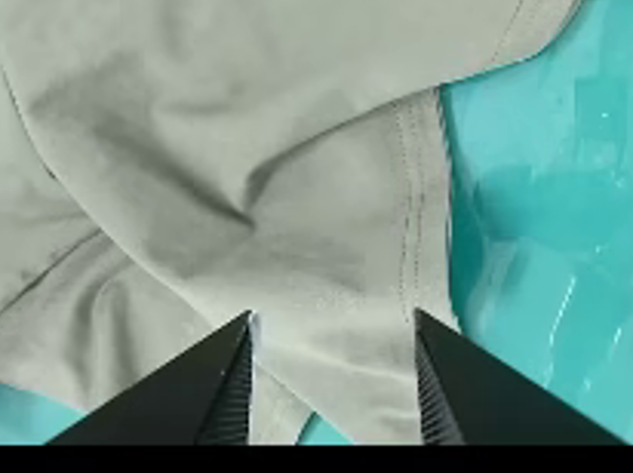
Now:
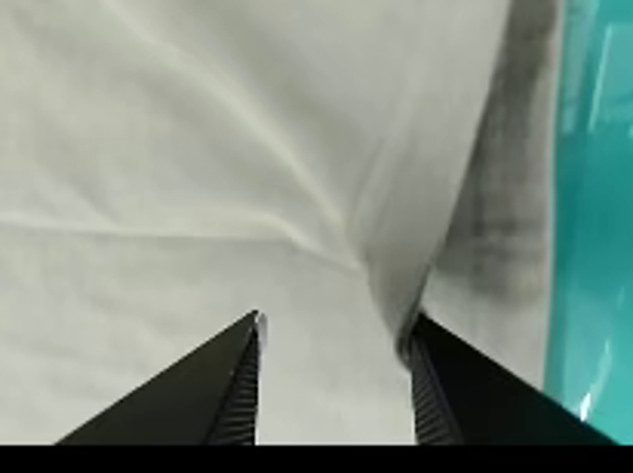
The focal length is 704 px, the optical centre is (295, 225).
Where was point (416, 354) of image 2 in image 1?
on the gripper
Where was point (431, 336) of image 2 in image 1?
on the gripper
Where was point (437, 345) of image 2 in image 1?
on the gripper
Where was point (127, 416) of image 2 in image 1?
on the gripper
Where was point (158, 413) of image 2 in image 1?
on the gripper
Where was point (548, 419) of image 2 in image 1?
on the gripper
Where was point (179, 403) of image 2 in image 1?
on the gripper
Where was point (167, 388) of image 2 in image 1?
on the gripper
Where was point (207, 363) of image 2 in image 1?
on the gripper
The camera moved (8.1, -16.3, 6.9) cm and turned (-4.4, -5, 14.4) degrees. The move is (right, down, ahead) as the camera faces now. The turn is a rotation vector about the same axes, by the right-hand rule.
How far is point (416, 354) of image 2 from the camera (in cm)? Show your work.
Match in image 1: it moves with the camera, so can't triangulate
Depth by eye: about 15.8 cm
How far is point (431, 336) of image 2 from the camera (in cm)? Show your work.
Match in image 1: it moves with the camera, so can't triangulate
Depth by eye: about 15.3 cm
